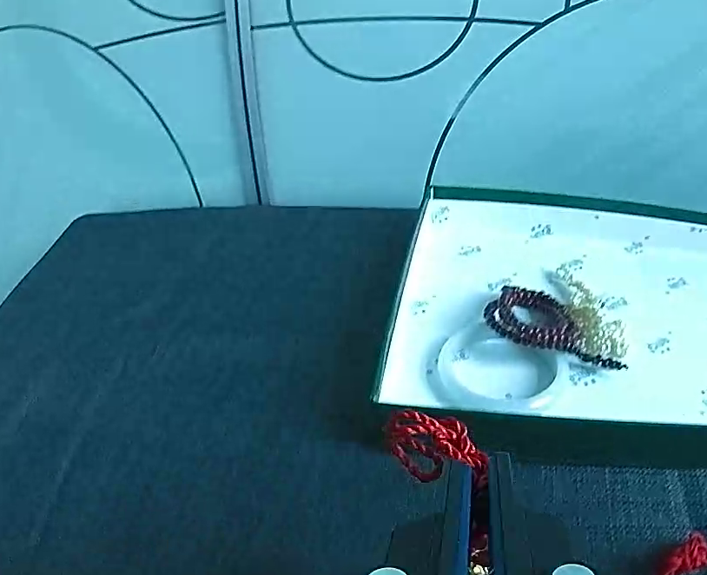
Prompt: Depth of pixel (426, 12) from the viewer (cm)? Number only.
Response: 37.4

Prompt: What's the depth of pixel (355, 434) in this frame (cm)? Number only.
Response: 25.6

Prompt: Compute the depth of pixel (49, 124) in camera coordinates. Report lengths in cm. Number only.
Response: 49.6

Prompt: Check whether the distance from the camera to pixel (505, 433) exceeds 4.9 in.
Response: Yes.

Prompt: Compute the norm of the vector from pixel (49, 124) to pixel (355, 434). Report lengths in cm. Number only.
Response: 48.8

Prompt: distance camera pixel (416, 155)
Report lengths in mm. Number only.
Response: 450

